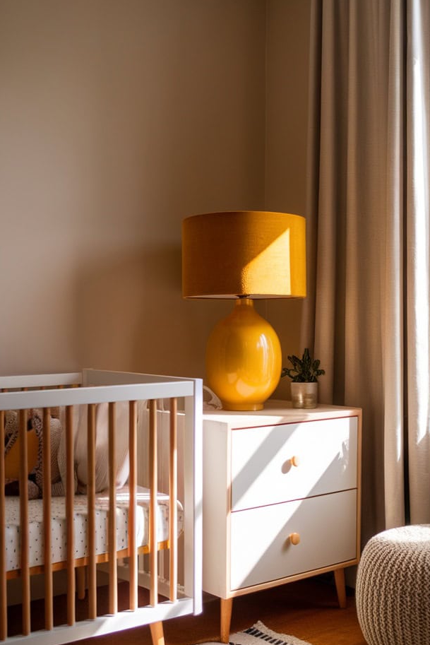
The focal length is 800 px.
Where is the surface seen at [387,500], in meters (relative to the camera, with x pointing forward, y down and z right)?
(2.59, 0.58, 0.57)

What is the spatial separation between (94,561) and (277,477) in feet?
2.17

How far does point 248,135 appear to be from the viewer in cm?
325

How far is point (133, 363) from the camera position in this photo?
287 cm

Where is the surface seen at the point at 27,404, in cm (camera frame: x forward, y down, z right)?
(185, 19, -43)

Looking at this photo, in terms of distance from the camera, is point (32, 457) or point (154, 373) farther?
point (154, 373)

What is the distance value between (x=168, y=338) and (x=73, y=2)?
1.19 m

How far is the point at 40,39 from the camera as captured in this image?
8.65 ft

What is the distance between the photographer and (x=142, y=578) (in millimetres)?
2288

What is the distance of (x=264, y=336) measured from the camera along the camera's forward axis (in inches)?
104

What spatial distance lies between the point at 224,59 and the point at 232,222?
968 millimetres

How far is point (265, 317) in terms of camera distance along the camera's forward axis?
3301 millimetres

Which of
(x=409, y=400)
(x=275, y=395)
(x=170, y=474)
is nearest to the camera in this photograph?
(x=170, y=474)

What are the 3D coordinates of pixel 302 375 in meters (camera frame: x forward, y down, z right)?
(2.75, 0.18, 0.30)

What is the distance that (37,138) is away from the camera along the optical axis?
263cm

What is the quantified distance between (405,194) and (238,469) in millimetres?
1071

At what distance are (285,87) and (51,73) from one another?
100 cm

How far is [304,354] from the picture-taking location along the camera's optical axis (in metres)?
2.81

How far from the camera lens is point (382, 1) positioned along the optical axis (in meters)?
2.72

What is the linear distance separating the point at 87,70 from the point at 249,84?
77cm

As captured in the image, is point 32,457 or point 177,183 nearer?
point 32,457

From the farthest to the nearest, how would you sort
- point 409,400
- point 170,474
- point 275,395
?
point 275,395 → point 409,400 → point 170,474
